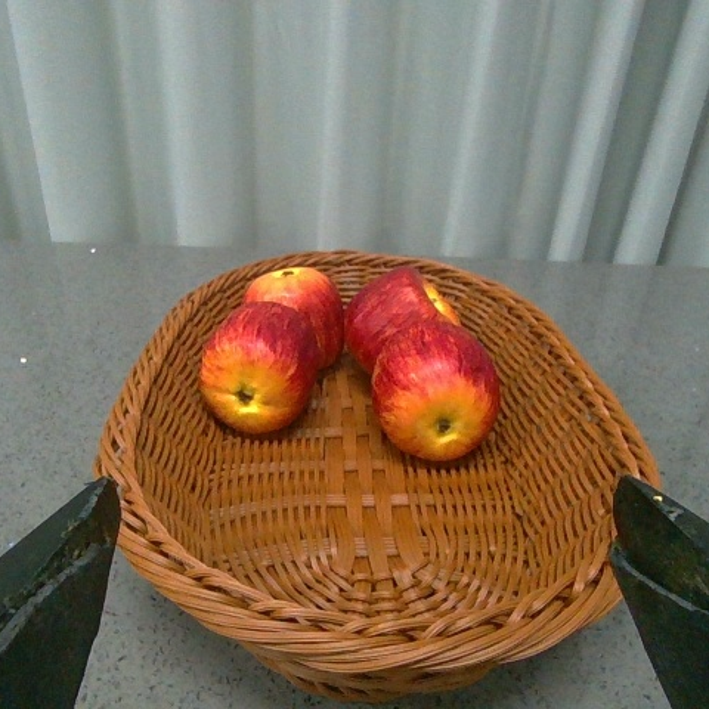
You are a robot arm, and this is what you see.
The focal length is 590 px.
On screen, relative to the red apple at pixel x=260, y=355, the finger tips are lower.
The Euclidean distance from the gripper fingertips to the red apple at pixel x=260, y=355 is 20.5cm.
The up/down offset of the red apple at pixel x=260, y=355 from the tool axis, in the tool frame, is 7.8cm down.
